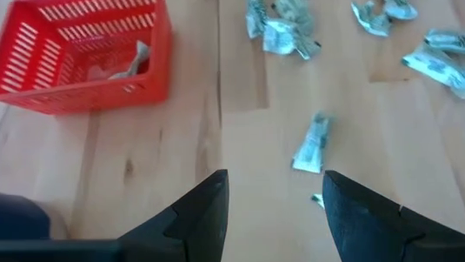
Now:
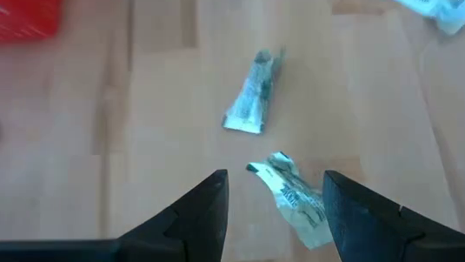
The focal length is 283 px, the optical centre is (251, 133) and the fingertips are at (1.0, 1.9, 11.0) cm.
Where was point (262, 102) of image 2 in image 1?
[321, 150]
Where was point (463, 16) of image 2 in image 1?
out of view
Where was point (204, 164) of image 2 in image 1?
[277, 196]
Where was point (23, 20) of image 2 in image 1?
[152, 93]
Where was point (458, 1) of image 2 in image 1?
out of view
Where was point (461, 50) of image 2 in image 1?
out of view
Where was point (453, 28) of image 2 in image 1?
[464, 93]
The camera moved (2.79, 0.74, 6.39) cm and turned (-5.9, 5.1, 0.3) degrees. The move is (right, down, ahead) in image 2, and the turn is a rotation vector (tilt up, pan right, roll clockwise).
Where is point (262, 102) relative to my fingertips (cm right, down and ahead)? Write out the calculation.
In image 1: (321, 150)
Lens distortion: small
Corrected for the turn = (321, 150) rotated by (5.9, -5.1, -0.3) degrees = (295, 120)
Disparity in x = 295 - 262 = 33 px
Pixels from centre = 295 - 251 = 44 px
Depth = (focal length × move right - pixels from centre × move ahead) / disparity = (283 × 2.79 - 44 × 6.39) / 33 = (789.57 - 281.16) / 33 = 508.41 / 33 = 15.4 cm
Right of the camera = (x - centre x) × depth / focal length = (262 - 251) × 15.4 / 283 = 0.6 cm
Down from the camera = (y - centre y) × depth / focal length = (102 - 133) × 15.4 / 283 = -1.7 cm
Offset = (right, down, depth) - fingertips = (0.6, -1.7, 15.4) - (1.0, 1.9, 11.0) = (-0.4, -3.6, 4.4) cm
If I closed now, would that point be between the fingertips? no
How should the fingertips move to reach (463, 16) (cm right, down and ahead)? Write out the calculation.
In image 1: out of view, so can't triangulate
Estimated depth ≈ 16.5 cm
Right of the camera ≈ 12.6 cm
Down from the camera ≈ -6.9 cm
Offset = (right, down, depth) - fingertips = (12.6, -6.9, 16.5) - (1.0, 1.9, 11.0) = (11.6, -8.8, 5.5) cm
If I closed now, would that point be between the fingertips? no
